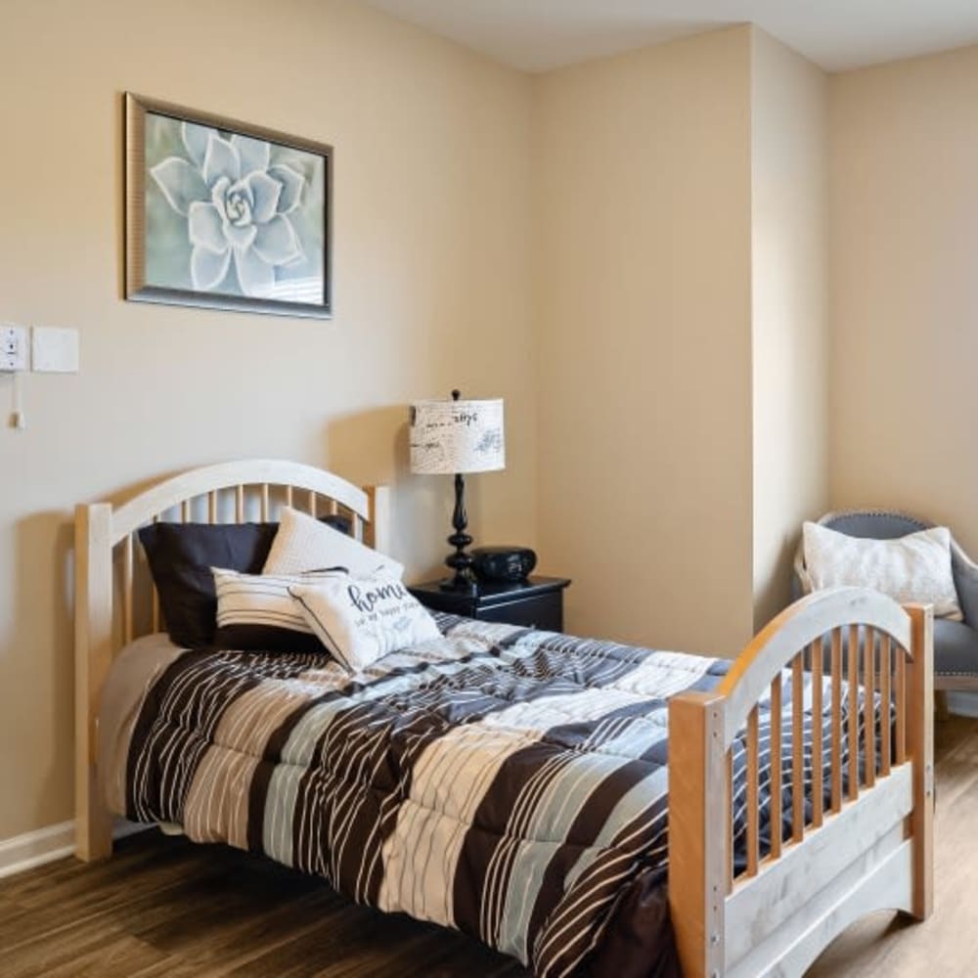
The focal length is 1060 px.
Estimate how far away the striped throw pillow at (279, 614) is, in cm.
284.8
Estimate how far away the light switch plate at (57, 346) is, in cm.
283.6
